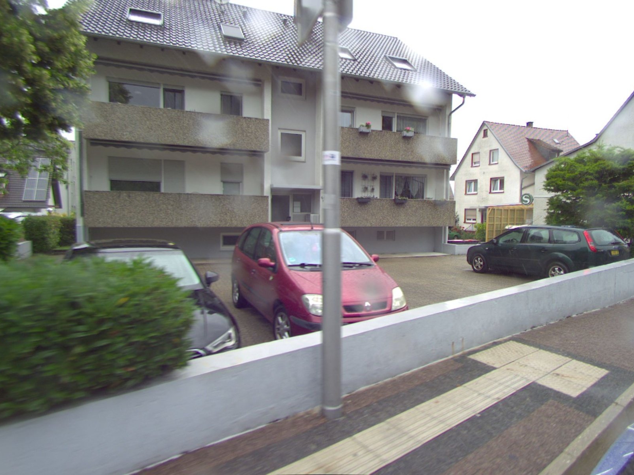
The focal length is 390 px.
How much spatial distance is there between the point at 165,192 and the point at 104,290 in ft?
30.0

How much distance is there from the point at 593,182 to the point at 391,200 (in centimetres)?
751

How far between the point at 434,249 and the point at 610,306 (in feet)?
43.4

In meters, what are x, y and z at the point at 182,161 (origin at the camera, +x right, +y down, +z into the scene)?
(-5.20, -2.83, 15.23)

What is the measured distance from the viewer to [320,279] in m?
4.91

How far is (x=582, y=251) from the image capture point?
9249 millimetres

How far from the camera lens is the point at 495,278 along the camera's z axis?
1072cm

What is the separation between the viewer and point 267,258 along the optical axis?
544 centimetres

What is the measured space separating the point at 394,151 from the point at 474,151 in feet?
86.2

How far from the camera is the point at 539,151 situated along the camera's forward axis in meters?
35.3

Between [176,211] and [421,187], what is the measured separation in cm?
1260

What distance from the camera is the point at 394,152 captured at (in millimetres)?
16604

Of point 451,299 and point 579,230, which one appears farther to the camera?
point 579,230

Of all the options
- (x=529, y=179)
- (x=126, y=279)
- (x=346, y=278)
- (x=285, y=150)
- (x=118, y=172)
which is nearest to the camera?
(x=346, y=278)

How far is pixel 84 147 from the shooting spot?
530 inches

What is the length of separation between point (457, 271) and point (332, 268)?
8048 mm

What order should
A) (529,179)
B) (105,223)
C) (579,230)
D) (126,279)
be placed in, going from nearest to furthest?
(126,279) < (579,230) < (105,223) < (529,179)

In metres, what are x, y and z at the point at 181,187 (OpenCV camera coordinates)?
(-5.24, -1.86, 15.29)

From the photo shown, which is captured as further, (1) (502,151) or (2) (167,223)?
(1) (502,151)

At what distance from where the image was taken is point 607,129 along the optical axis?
2299 cm

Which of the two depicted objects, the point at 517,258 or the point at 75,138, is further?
the point at 75,138

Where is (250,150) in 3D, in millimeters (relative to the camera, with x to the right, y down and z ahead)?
(-2476, -3130, 14699)

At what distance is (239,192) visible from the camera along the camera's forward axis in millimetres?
16158
